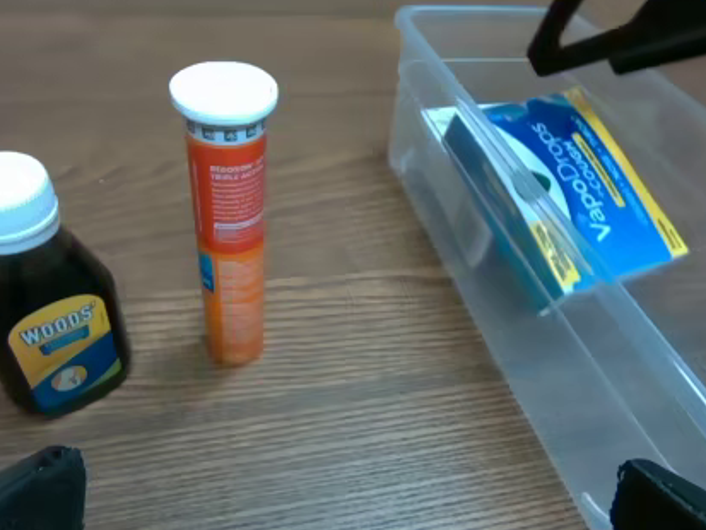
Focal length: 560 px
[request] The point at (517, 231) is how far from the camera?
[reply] about 9.5 inches
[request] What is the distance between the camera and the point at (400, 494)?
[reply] about 8.9 inches
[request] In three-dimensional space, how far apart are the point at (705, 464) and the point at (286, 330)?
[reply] about 7.2 inches
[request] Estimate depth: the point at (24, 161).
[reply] about 7.0 inches
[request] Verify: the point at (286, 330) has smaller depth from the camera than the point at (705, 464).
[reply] nope
